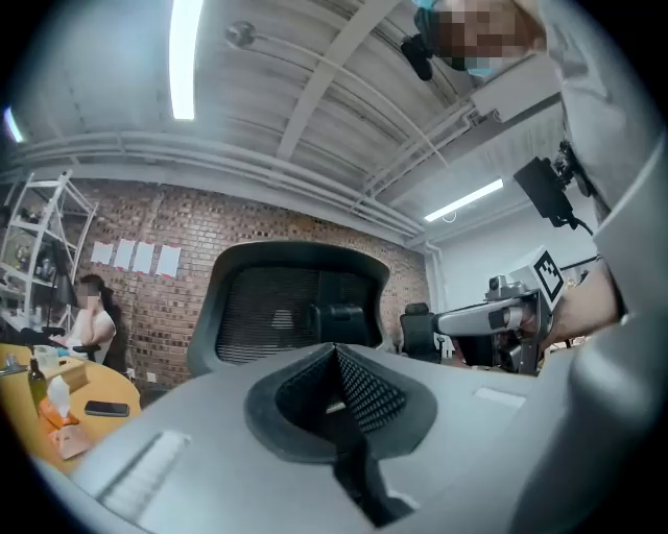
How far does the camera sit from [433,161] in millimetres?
1673

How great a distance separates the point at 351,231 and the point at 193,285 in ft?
7.068

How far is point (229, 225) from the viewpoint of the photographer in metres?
1.517

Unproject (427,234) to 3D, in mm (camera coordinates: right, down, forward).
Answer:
(1875, -637, 2804)

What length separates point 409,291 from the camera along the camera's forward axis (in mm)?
2868

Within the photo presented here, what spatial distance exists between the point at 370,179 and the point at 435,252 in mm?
2171

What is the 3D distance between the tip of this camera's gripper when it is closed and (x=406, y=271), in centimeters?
321.8

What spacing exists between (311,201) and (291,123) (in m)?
1.095

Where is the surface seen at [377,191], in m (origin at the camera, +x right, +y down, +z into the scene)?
(0.637, -1.067, 2.067)

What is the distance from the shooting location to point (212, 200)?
146.0 cm

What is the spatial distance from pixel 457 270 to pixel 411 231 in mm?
1277

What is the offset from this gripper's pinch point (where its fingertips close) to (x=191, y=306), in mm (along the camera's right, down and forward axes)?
(-1318, 318, 1045)

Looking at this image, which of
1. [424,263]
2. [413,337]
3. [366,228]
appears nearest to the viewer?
[413,337]

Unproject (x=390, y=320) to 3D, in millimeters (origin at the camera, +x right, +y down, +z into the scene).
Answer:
(957, 894, 2415)

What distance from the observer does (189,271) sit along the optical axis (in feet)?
3.976

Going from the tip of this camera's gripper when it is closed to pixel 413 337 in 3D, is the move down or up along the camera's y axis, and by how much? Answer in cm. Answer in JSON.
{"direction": "down", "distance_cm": 93.8}

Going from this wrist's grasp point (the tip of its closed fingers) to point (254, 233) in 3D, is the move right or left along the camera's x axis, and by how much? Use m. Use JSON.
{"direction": "left", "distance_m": 0.889}

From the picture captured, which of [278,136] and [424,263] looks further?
[424,263]

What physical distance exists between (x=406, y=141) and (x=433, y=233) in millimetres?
1839

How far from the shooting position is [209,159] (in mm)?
1192

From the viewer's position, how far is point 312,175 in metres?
1.618

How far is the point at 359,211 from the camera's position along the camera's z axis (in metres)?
2.308

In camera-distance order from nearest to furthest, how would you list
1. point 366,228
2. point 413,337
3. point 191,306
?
point 191,306 < point 413,337 < point 366,228

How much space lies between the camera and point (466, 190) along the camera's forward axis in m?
2.107

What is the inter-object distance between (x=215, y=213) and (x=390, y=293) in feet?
9.003

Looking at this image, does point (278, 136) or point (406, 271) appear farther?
point (406, 271)

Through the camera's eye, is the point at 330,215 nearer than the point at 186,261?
No
